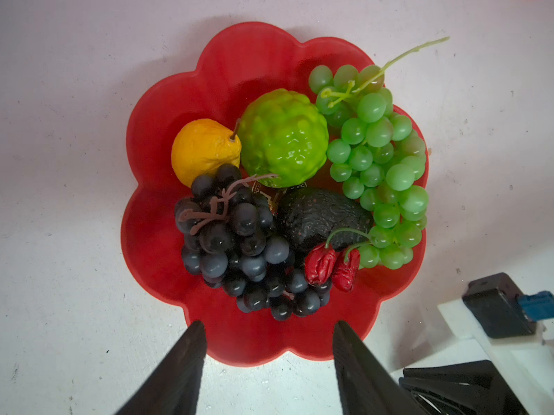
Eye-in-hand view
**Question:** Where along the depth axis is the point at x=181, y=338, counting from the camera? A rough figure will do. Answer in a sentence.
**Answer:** The camera sees the point at x=181, y=338 at a depth of 3 in.

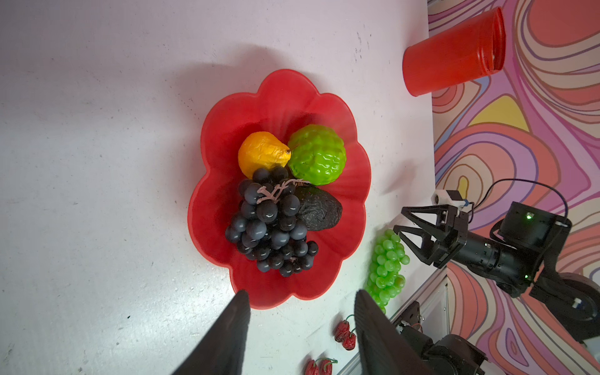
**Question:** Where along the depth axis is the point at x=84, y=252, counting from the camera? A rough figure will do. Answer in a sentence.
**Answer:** The camera sees the point at x=84, y=252 at a depth of 7 in.

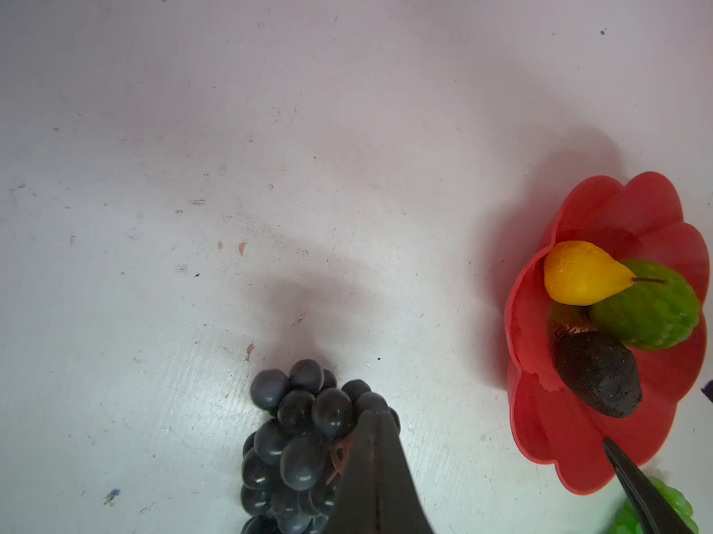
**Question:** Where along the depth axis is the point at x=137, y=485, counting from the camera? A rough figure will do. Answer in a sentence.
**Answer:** The camera sees the point at x=137, y=485 at a depth of 8 in.

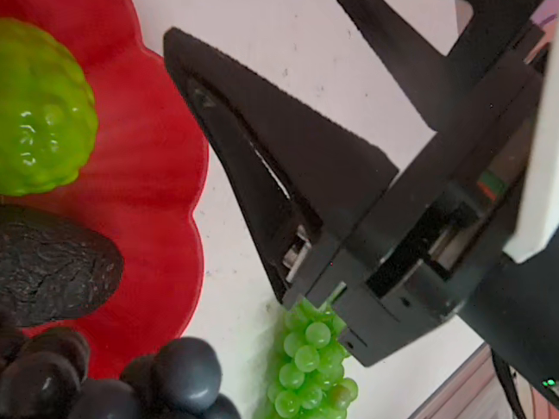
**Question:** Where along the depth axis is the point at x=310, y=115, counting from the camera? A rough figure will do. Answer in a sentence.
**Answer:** The camera sees the point at x=310, y=115 at a depth of 6 in.

